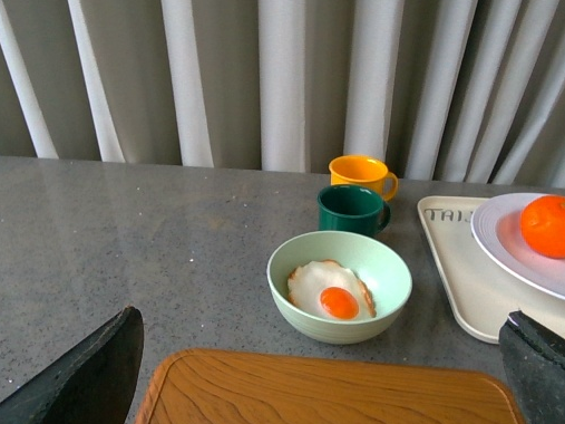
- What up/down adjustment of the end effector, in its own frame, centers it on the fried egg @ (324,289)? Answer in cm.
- The up/down offset of the fried egg @ (324,289) from the tool axis, in the tool frame, is 19.9 cm down.
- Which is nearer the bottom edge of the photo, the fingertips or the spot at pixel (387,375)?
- The spot at pixel (387,375) is nearer the bottom of the photo than the fingertips.
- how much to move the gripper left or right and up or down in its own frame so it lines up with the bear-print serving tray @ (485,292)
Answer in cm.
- Shift 21.3 cm to the right and 22.5 cm down.
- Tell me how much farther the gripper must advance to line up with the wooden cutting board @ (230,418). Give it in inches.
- Estimated 5.4 in.
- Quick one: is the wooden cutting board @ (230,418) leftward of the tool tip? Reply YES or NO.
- YES
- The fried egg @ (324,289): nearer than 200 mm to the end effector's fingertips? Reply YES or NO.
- NO
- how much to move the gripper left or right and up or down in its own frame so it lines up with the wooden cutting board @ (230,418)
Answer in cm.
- Aligning the claw with the wooden cutting board @ (230,418) in gripper coordinates takes 4.4 cm to the left and 21.8 cm down.
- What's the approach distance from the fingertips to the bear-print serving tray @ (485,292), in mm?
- Roughly 298 mm.
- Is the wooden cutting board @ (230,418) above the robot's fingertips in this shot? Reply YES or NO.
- NO.
